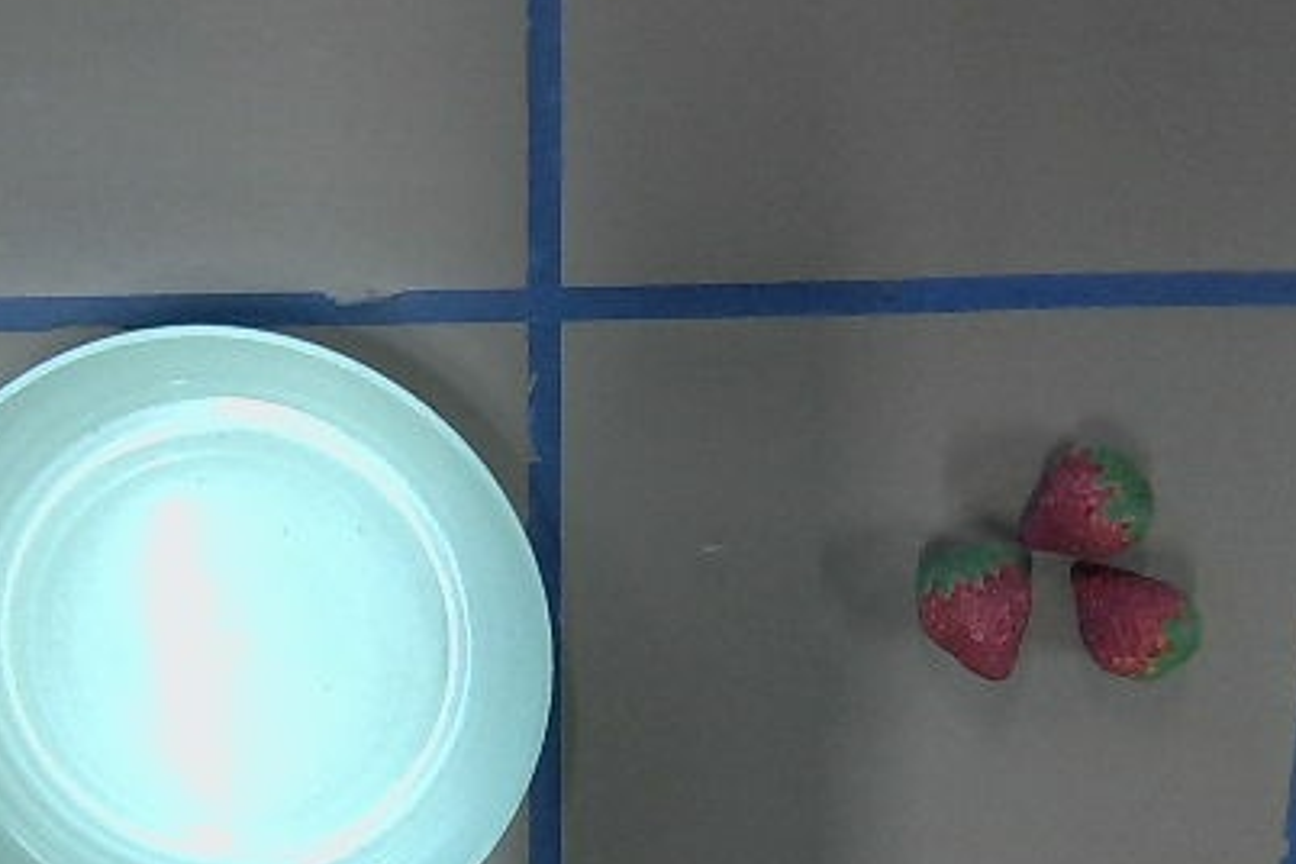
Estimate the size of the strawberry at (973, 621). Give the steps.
Actual size ~ 3.8 cm
Endpoints: (973, 543), (973, 672)
Apparent size = 672 - 543 = 129 px
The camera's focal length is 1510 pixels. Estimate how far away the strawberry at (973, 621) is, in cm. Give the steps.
Depth = focal length * actual size / apparent size = 1510 * 3.8 / 129 = 44.5 cm
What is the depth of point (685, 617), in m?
0.463
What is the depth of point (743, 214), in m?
0.433
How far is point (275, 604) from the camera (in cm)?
45.6
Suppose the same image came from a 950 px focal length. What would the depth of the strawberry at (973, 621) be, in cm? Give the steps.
Depth = focal length * actual size / apparent size = 950 * 3.8 / 129 = 28.0 cm
